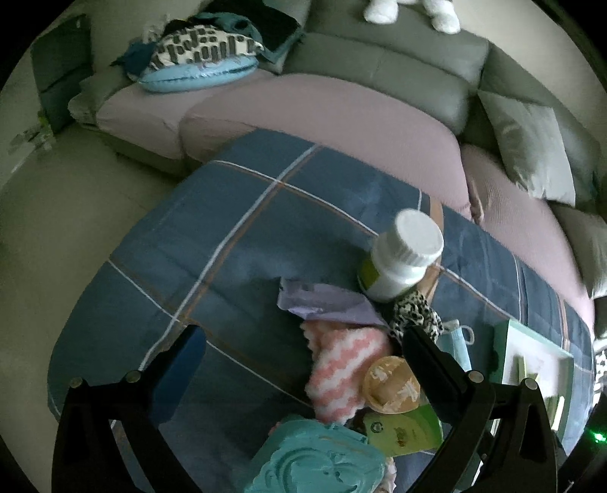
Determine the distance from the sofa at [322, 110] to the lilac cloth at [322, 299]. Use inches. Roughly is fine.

19

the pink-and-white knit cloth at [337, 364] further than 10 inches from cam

no

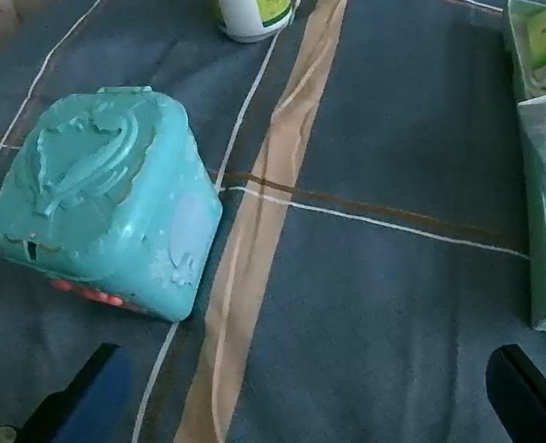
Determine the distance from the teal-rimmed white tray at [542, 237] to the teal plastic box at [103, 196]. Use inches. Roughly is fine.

7

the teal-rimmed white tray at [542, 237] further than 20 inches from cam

no

